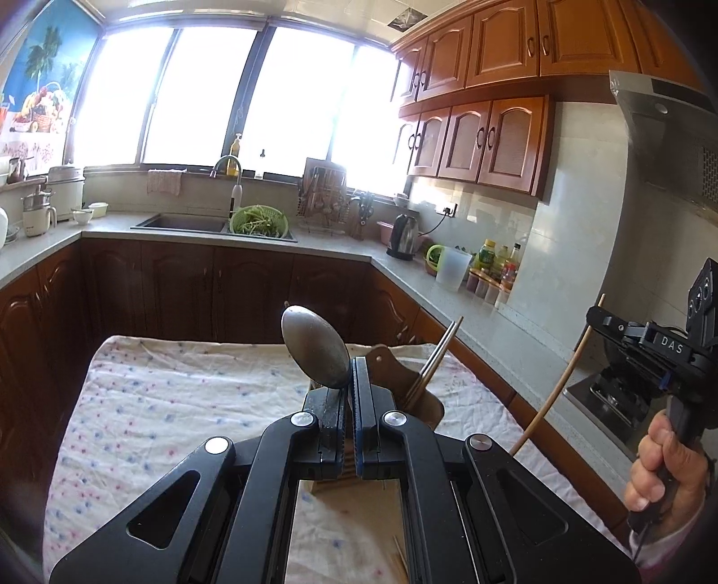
(1) How far apart are point column 439, row 274 and point column 239, row 206 in real space, point to point in metres?
Solution: 1.15
(2) If you stretched a string from point column 404, row 472 straight to point column 352, row 83, how long would it be in metres?
Solution: 2.14
(3) Could you estimate how far point column 404, row 472 is from the camera in metres?
Solution: 0.07
(4) Give the depth of point column 519, row 305 relative to the camera. (Unit: metres)
Solution: 0.87
